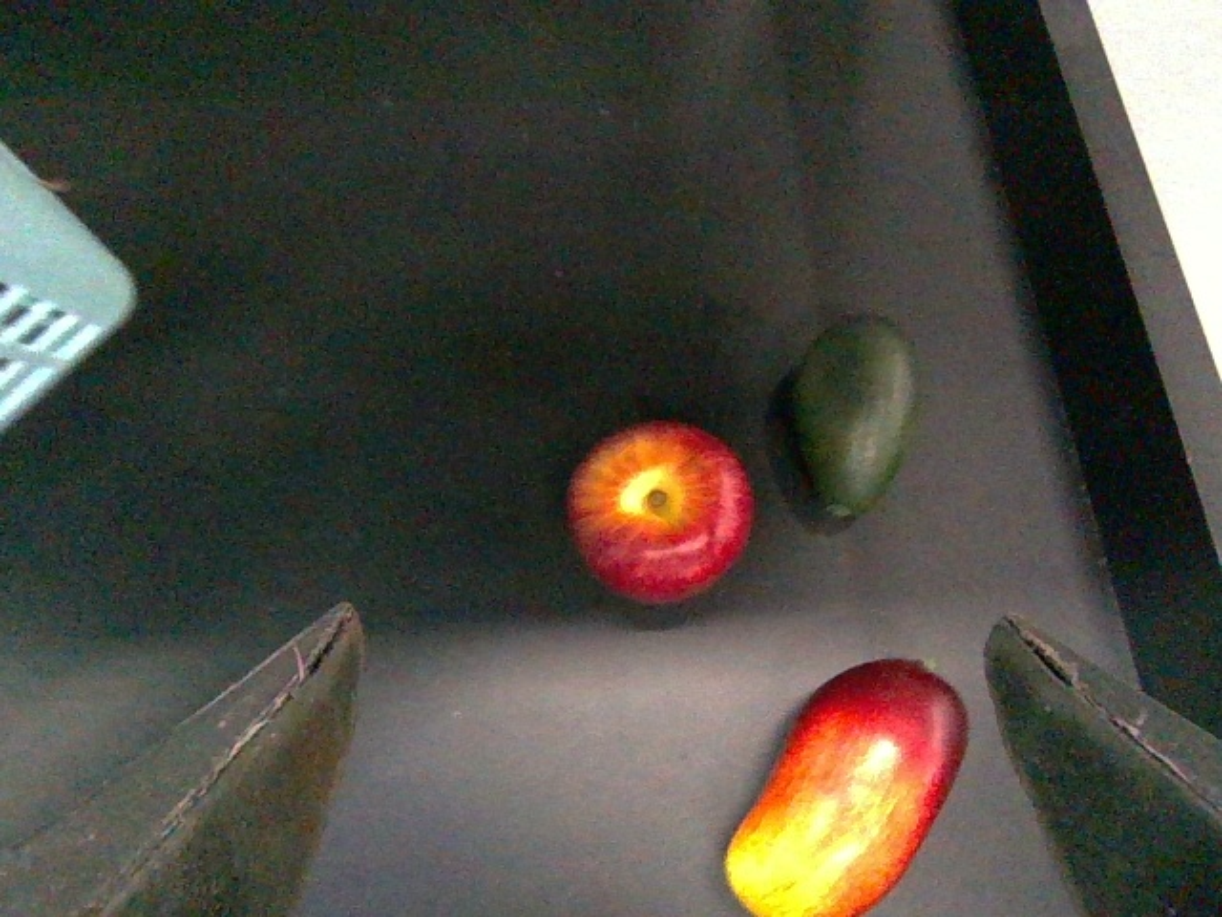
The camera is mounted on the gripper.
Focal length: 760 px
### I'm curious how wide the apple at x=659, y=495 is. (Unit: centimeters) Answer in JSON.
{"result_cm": 7.3}

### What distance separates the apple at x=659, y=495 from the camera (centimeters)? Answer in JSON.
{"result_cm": 29.4}

